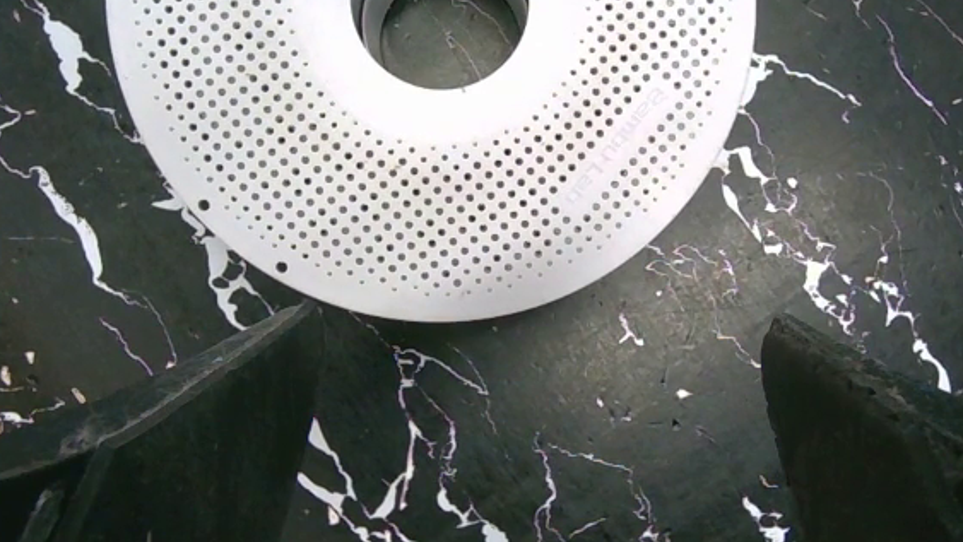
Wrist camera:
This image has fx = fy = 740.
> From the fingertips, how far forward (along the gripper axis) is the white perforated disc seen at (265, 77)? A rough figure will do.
around 98 millimetres
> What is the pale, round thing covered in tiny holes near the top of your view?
It looks like the side of a white plastic spool, such as one for 3D printer filament.
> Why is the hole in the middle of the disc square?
It isn't square; it's round.
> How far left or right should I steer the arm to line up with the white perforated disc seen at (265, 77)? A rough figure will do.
left by 83 millimetres
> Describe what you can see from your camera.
A white, round object with many small holes lies on a dark, marble-patterned surface with white veins, and its top edge is cut off by the frame. Two dark gripper fingers reach in from the lower left and lower right. A few small light specks are scattered on the surface.
